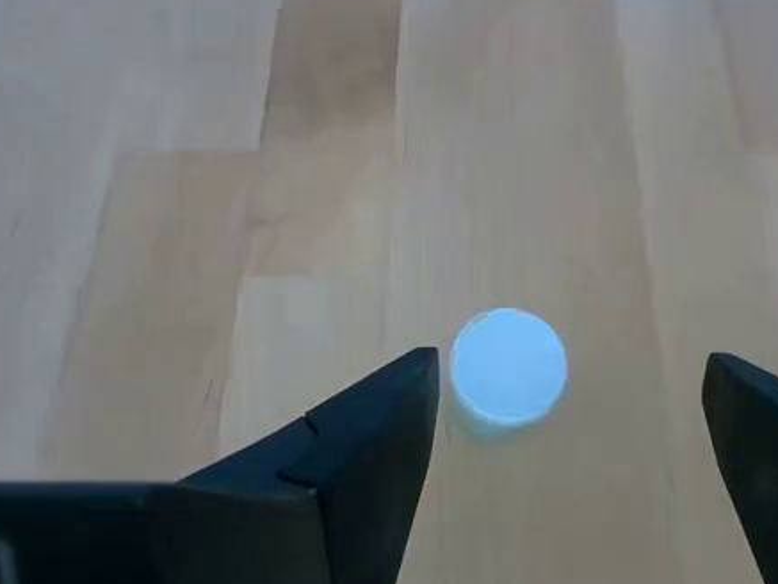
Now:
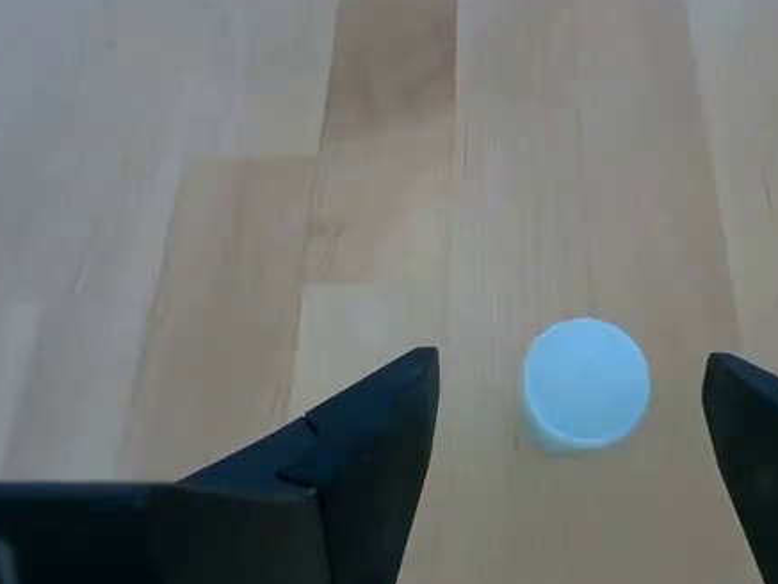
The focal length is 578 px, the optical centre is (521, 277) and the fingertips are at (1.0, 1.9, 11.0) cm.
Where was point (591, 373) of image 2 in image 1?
[514, 359]
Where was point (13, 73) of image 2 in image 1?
out of view
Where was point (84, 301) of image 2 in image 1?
[6, 291]
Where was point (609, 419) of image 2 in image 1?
[528, 400]
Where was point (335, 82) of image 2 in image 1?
[276, 80]
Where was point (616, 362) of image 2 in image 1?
[537, 349]
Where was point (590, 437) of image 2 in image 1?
[511, 417]
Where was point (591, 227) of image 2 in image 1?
[520, 224]
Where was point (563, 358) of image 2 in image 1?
[489, 345]
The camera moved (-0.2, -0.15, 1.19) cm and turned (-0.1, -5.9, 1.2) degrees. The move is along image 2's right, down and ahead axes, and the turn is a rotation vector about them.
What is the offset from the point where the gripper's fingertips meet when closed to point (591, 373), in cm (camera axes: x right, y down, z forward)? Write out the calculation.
Match in image 1: (514, 359)
Lens distortion: small
Without the rotation = (514, 359) rotated by (0.1, 5.9, -1.2) degrees = (575, 358)
Disparity in x = 575 − 591 = -16 px
Pixels from centre = 575 − 521 = 54 px
Depth = (focal length × move right − pixels from centre × move ahead) / disparity = (578 × (-0.2) − 54 × 1.19) / (-16) = (-115.6 − 64.26) / (-16) = -179.86 / (-16) = 11.2 cm
Right of the camera = (x − centre x) × depth / focal length = (591 − 521) × 11.2 / 578 = 1.4 cm
Down from the camera = (y − centre y) × depth / focal length = (373 − 277) × 11.2 / 578 = 1.9 cm
Offset = (right, down, depth) − fingertips = (1.4, 1.9, 11.2) − (1.0, 1.9, 11.0) = (0.4, 0.0, 0.2) cm
Between the fingers? yes
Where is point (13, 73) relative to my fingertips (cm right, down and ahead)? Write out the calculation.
Match in image 1: out of view, so can't triangulate
Estimated depth ≈ 21.5 cm
Right of the camera ≈ -19.2 cm
Down from the camera ≈ -7.7 cm
Offset = (right, down, depth) − fingertips = (-19.2, -7.7, 21.5) − (1.0, 1.9, 11.0) = (-20.2, -9.6, 10.5) cm
Between the fingers? no
